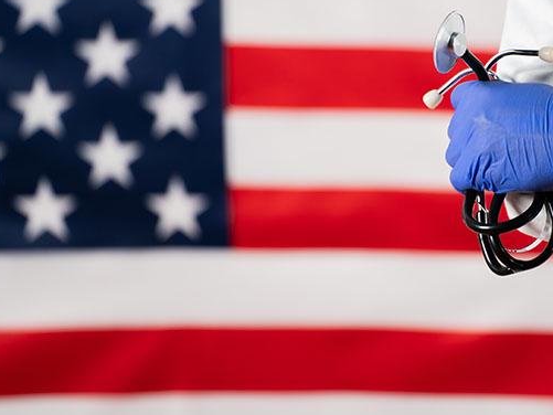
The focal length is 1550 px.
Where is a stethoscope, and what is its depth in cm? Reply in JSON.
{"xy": [476, 199], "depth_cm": 134.7}
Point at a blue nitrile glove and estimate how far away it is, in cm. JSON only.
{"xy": [506, 136], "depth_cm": 127.3}
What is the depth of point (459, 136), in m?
1.319
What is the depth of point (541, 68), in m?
1.333
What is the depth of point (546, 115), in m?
1.253
